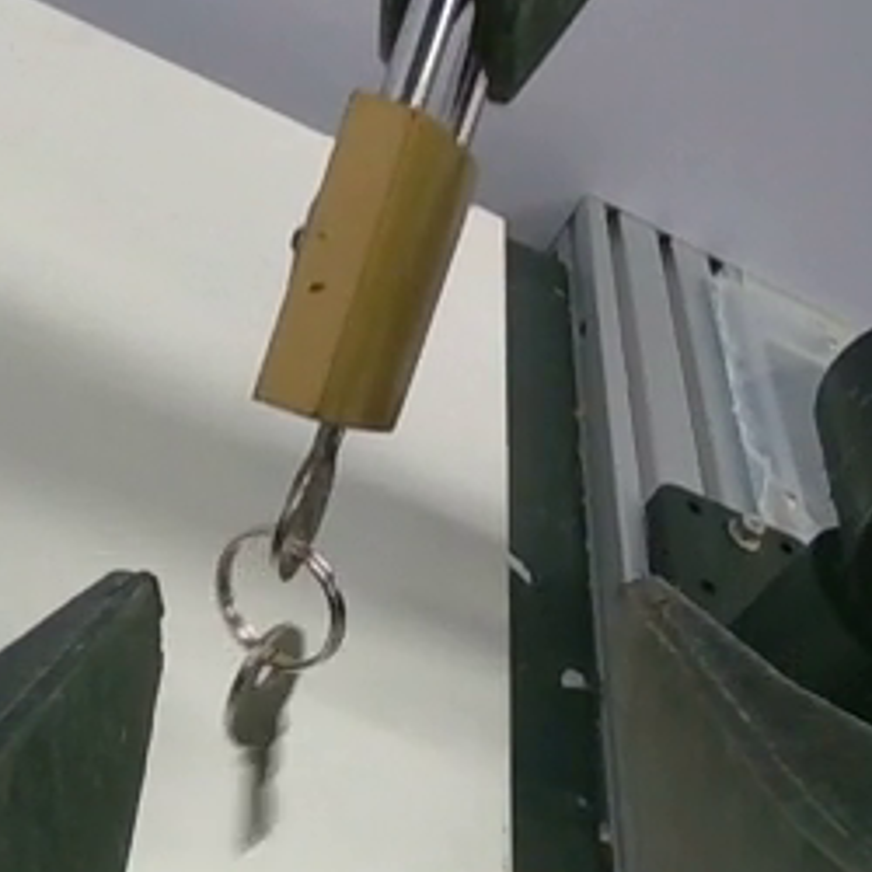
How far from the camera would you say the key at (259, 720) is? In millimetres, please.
340 millimetres
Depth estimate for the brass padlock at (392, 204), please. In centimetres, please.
12.7 centimetres
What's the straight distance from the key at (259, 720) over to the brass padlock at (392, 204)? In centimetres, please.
23.6 centimetres
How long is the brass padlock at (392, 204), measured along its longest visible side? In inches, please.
1.2 inches
